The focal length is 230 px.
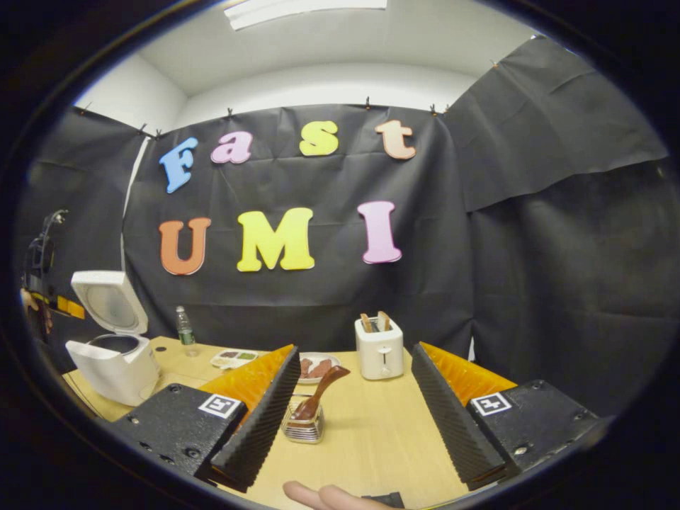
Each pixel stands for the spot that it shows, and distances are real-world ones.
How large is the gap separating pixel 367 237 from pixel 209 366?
0.924m

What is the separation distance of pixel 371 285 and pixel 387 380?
53.2cm

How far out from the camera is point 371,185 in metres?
1.074

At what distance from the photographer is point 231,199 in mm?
1055

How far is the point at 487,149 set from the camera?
30.36 inches

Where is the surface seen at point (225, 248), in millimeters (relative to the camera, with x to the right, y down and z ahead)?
(-568, -40, 1024)

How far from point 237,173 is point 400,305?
1.141 m

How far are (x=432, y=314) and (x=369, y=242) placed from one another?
495 mm

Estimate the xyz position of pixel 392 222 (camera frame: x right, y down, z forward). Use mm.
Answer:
(248, -177, 1040)

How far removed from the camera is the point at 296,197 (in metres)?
1.075

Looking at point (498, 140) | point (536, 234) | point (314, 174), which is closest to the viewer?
point (536, 234)

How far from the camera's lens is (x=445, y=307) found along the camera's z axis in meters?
0.979

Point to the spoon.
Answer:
(312,403)

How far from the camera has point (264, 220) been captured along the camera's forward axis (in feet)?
3.450

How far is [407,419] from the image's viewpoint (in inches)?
14.83

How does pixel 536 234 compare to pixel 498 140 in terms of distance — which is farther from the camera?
pixel 498 140

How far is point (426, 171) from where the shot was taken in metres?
1.045

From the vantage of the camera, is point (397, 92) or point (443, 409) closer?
point (443, 409)
